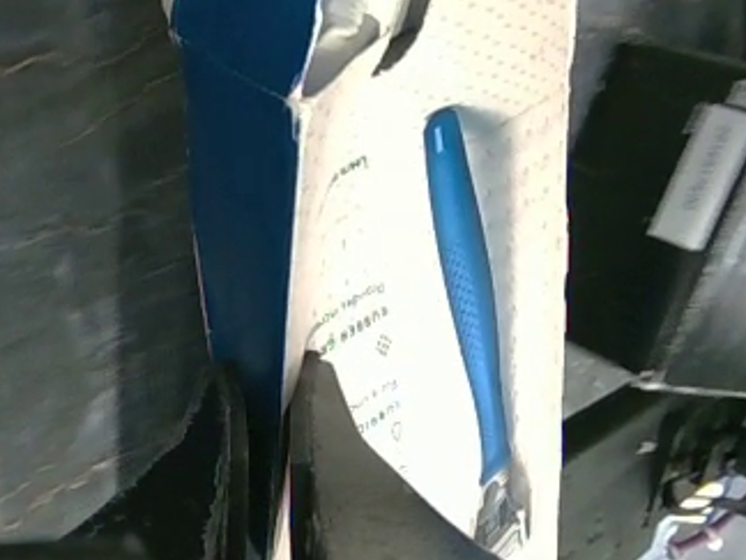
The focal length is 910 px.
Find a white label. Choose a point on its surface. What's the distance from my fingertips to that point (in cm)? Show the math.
Where the fingertips would meet: at (274, 384), depth ≈ 14.9 cm
White label: at (724, 134), depth ≈ 25.2 cm
Forward = object depth − fingertip depth = 25.2 − 14.9 = 10.3 cm
Right of the fingertips ≈ 12.5 cm
Down from the fingertips ≈ -5.7 cm
Straight-line distance = √(forward² + right² + down²) = √(10.3² + 12.5² + (-5.7)²) = 17.2 cm
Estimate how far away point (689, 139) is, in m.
0.259
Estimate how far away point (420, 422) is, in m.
0.176
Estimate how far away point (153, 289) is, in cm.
18.8
